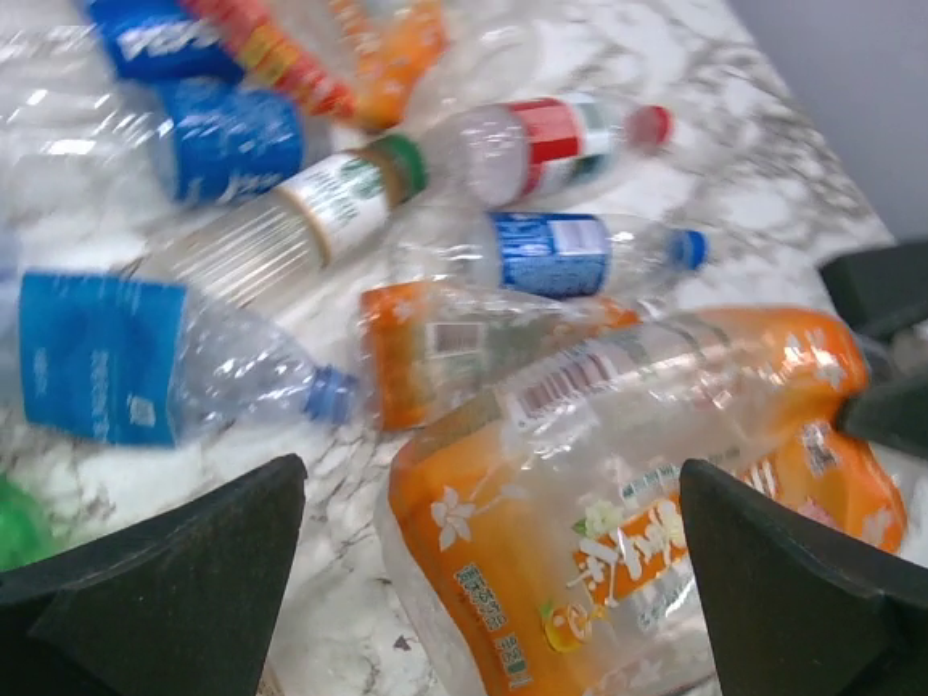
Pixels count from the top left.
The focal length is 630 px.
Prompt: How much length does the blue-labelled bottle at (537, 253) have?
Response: 22.4 cm

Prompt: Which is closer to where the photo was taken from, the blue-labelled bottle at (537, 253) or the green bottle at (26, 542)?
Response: The green bottle

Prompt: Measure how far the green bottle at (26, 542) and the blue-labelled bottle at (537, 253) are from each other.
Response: 30.3 cm

